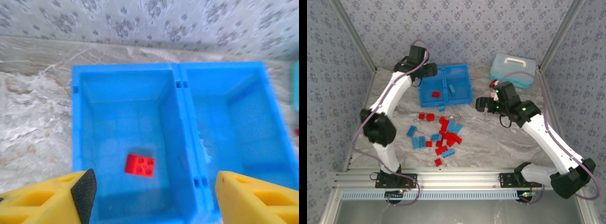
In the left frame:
The red brick at (139, 165) — real length?
Answer:
5.0 centimeters
What depth does the camera see the red brick at (139, 165) at?
Answer:
30.7 centimeters
Looking at the red brick at (139, 165), how wide is it?
Answer:
3.3 centimeters
